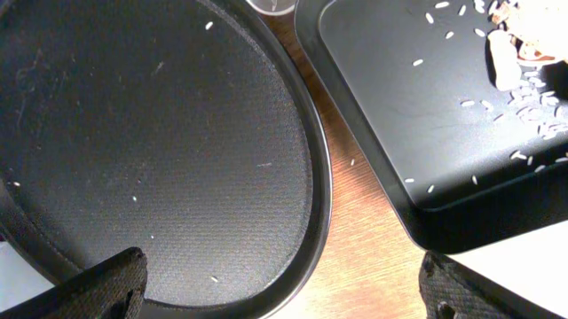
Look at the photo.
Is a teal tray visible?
no
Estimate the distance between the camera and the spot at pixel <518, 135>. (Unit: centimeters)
18.6
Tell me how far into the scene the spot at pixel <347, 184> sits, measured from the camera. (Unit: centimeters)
22.7
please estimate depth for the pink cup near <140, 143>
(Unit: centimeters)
not in the image
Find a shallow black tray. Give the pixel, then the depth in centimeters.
<399, 133>, 20.4 centimetres
